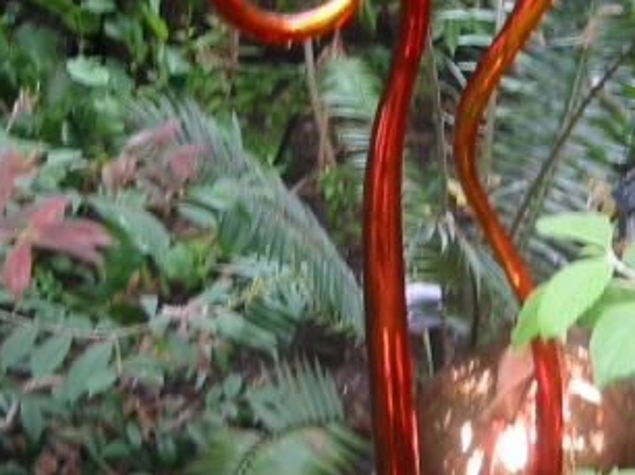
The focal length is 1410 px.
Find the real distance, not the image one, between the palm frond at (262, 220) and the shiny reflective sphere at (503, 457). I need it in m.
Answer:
0.54 m
